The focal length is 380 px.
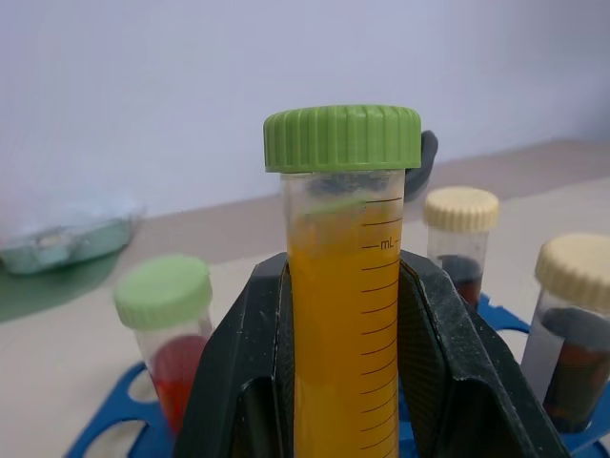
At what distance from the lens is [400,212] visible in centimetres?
8.0

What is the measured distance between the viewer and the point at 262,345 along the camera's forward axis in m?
0.061

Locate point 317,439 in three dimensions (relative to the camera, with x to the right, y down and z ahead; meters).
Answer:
(0.002, 0.049, 0.088)

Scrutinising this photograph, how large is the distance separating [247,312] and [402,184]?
41 millimetres

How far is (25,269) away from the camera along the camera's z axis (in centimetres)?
40.1

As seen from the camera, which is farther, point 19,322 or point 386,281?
point 19,322

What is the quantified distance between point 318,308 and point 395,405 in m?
0.034

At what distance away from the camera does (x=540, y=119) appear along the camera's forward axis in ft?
2.570

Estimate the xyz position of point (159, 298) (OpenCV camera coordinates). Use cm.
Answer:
(-5.1, 2.4, 13.0)

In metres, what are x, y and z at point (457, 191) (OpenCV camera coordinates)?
(0.076, -0.020, 0.192)

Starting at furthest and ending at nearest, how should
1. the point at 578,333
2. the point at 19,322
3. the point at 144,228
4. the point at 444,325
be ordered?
the point at 144,228
the point at 19,322
the point at 578,333
the point at 444,325

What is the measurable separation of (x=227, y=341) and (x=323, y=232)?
0.090ft

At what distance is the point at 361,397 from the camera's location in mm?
83

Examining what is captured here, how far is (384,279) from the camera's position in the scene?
3.07 inches

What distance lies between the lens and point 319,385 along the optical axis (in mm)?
83

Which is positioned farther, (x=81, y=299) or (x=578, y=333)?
(x=81, y=299)

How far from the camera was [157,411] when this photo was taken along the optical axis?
0.174 metres

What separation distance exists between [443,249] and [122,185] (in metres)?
0.482

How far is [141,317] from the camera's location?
12.7cm

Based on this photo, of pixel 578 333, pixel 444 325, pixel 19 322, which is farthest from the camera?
pixel 19 322

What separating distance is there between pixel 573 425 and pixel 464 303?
0.122 meters

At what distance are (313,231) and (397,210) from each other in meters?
0.018

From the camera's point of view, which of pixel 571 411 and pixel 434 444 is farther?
pixel 571 411
